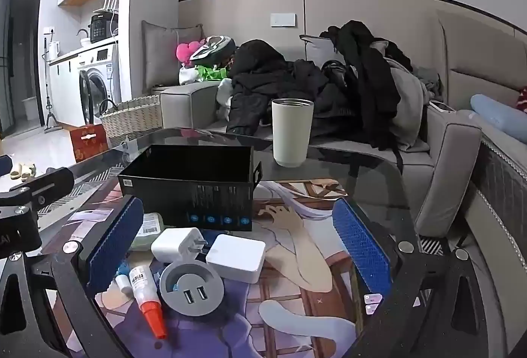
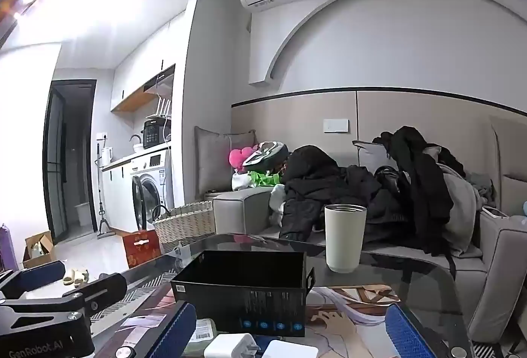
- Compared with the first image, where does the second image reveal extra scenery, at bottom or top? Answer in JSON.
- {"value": "top"}
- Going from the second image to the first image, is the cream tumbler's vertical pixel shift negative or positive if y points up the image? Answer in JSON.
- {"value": "positive"}
